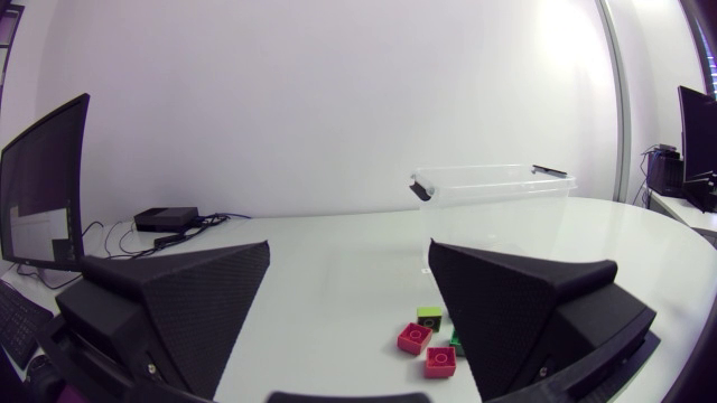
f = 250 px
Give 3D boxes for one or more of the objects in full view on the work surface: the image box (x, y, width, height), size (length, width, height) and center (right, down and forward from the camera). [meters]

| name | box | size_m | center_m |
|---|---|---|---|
| red toy brick | [425, 347, 31, 31] | [0.033, 0.030, 0.023] | [0.091, 0.182, 0.229] |
| lime green toy brick | [417, 307, 26, 25] | [0.030, 0.011, 0.032] | [0.092, 0.158, 0.296] |

